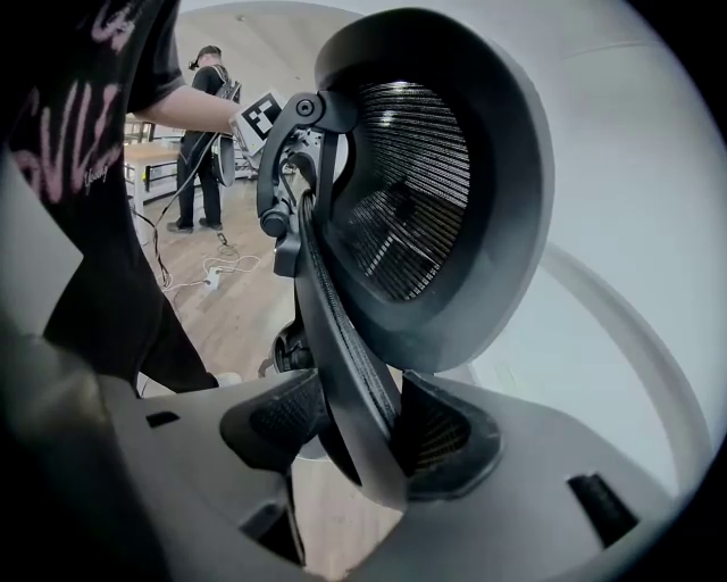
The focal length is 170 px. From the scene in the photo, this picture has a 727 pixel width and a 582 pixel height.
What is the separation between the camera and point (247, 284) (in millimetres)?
1286

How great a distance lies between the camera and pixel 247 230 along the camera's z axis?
1811 mm

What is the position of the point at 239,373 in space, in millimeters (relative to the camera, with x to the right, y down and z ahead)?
(-726, 492, 810)

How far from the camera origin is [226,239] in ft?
5.001

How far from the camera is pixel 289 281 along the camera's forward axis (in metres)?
1.576

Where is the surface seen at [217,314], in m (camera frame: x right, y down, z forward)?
(-1.019, 0.178, 0.976)

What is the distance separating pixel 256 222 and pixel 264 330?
67.74 inches

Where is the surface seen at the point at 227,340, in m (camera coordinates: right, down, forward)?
(-0.869, 0.330, 0.903)

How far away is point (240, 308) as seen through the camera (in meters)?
1.104

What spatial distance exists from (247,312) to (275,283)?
1.349 feet

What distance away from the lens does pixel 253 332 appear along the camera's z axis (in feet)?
3.411

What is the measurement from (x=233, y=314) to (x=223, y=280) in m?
0.369

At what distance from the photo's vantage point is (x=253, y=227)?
191.1 centimetres

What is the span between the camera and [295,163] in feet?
0.840

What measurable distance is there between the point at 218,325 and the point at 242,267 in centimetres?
65.6

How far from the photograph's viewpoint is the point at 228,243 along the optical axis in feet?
4.929
